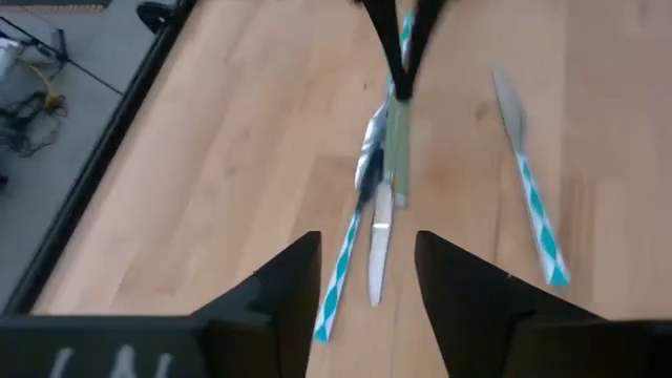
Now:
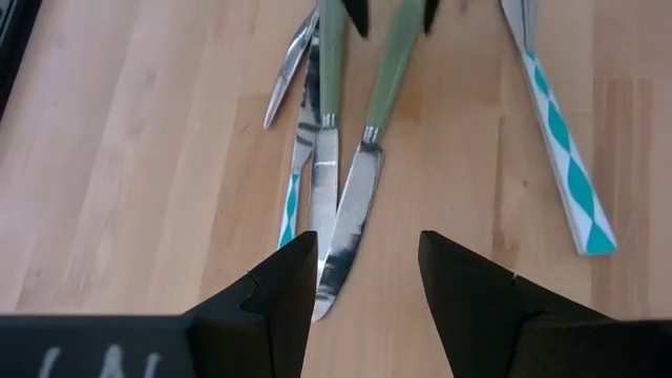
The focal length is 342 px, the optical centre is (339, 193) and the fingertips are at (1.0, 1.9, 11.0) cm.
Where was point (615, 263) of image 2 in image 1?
[569, 293]
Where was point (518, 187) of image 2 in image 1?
[509, 240]
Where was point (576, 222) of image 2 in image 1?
[545, 263]
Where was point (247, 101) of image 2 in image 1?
[322, 158]
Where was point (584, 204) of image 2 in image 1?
[550, 252]
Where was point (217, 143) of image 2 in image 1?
[296, 186]
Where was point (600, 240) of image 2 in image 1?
[559, 277]
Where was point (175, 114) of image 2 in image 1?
[264, 162]
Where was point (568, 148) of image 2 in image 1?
[542, 218]
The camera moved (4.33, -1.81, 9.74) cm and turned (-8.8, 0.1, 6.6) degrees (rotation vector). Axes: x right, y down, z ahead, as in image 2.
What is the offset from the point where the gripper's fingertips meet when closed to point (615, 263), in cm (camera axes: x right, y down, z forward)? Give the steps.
In image 1: (569, 293)
Lens distortion: small
Corrected for the turn = (569, 293) rotated by (8.8, -0.1, -6.6) degrees = (569, 212)
Parallax in y = 212 - 263 = -51 px
Pixels from centre = 212 - 193 = 19 px
Depth = (focal length · move down - pixels from centre · move ahead) / parallax = (342 · (-1.81) - 19 · 9.74) / (-51) = (-619.02 - 185.06) / (-51) = -804.08 / (-51) = 15.8 cm
Right of the camera ≈ 13.0 cm
Down from the camera ≈ 3.3 cm
From the fingertips = (right, down, depth) - fingertips = (13.0, 3.3, 15.8) - (1.0, 1.9, 11.0) = (12.0, 1.4, 4.8) cm
Between the fingers? no
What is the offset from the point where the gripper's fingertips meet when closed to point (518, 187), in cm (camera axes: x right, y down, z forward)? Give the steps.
In image 1: (509, 240)
Lens distortion: small
Corrected for the turn = (509, 240) rotated by (8.8, -0.1, -6.6) degrees = (509, 168)
Parallax in y = 168 - 187 = -19 px
Pixels from centre = 168 - 193 = -25 px
Depth = (focal length · move down - pixels from centre · move ahead) / parallax = (342 · (-1.81) - (-25) · 9.74) / (-19) = (-619.02 - (-243.5)) / (-19) = -375.52 / (-19) = 19.8 cm
Right of the camera = (x - centre x) · depth / focal length = (518 - 339) · 19.8 / 342 = 10.4 cm
Down from the camera = (y - centre y) · depth / focal length = (187 - 193) · 19.8 / 342 = -0.3 cm
From the fingertips = (right, down, depth) - fingertips = (10.4, -0.3, 19.8) - (1.0, 1.9, 11.0) = (9.4, -2.2, 8.8) cm
Between the fingers? no
